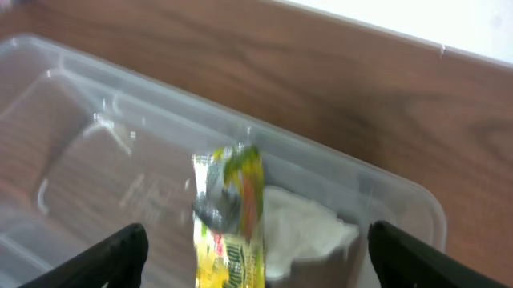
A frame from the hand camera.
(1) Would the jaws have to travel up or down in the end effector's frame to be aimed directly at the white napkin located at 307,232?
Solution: Down
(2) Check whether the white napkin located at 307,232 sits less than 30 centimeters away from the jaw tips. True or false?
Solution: True
